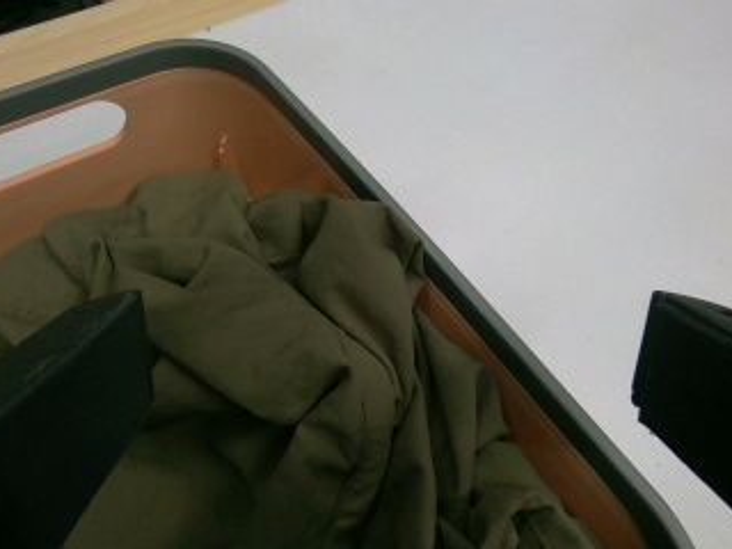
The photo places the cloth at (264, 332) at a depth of 0.145 metres.
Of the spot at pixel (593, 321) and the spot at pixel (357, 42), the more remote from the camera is the spot at pixel (357, 42).
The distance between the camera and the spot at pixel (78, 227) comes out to 0.181 metres.
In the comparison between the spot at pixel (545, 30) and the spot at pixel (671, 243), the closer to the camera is the spot at pixel (671, 243).
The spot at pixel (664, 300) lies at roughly 0.082 metres from the camera.
